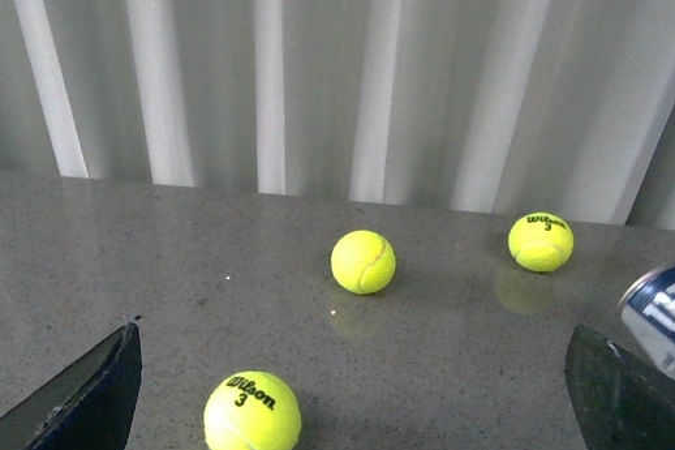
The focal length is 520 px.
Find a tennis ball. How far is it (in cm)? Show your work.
Pixel: (252, 412)
Edges: (205, 421), (300, 421)
Size in the image = 300 − 205 = 95 px
Real size ≈ 6.6 cm
Distance = focal length × real size ÷ size in the image = 520 × 6.6 ÷ 95 = 36.1 cm
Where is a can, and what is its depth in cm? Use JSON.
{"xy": [669, 308], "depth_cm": 32.9}
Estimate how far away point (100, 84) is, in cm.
71.5
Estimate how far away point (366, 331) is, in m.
0.51
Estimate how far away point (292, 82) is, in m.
0.66
